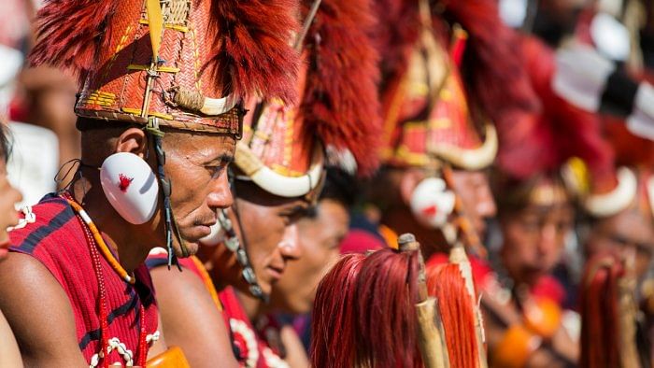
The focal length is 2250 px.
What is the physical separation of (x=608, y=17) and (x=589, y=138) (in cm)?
256

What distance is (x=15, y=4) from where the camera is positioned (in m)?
12.1

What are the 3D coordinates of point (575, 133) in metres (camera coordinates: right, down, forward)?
(1.52, -0.31, 13.85)

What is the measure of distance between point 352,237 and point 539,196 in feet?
8.68

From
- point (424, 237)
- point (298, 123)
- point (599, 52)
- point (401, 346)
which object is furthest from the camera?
point (599, 52)

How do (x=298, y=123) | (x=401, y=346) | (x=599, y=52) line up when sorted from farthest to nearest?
(x=599, y=52)
(x=298, y=123)
(x=401, y=346)

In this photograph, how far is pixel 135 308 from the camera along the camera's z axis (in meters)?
6.31

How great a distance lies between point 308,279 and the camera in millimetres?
9445

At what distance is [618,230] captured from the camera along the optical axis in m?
14.8

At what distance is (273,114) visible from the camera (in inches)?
316

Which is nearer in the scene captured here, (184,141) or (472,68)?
(184,141)

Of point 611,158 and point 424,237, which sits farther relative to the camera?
point 611,158

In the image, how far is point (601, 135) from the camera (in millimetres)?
14586

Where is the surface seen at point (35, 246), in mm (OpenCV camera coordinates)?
(-721, 154, 5586)

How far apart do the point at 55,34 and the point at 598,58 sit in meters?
7.37

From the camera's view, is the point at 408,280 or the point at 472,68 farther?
the point at 472,68

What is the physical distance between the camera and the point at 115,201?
5855 millimetres

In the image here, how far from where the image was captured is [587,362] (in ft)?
30.5

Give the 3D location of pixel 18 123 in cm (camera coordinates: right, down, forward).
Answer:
(-161, -31, 1176)

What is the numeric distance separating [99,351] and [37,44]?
90 cm

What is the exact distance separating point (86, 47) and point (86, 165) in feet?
1.05

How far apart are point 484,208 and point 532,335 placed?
5.35 ft

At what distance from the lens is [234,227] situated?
26.8ft
